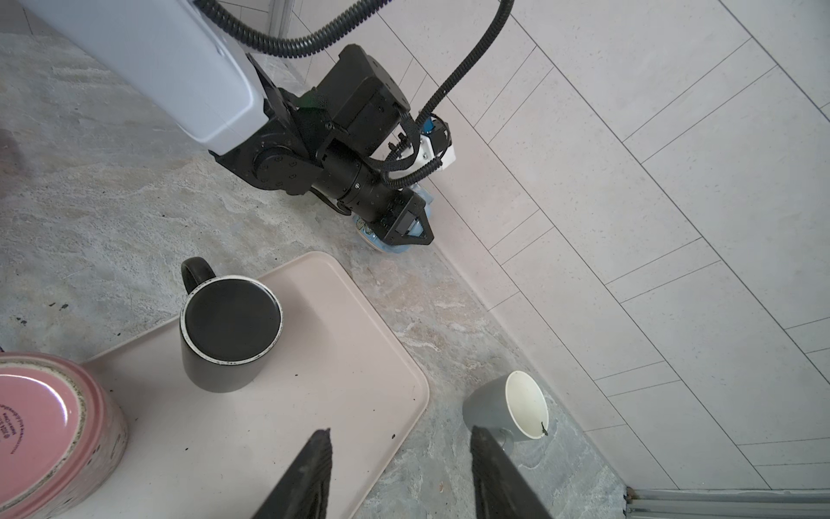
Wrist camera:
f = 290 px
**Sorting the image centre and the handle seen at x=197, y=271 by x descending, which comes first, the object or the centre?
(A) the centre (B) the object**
(A)

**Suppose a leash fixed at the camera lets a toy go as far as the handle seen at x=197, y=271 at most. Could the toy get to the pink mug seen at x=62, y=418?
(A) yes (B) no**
(A)

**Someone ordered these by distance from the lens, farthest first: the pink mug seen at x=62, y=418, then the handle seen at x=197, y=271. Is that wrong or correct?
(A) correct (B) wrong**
(B)

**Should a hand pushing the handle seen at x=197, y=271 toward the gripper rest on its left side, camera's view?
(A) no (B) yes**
(B)

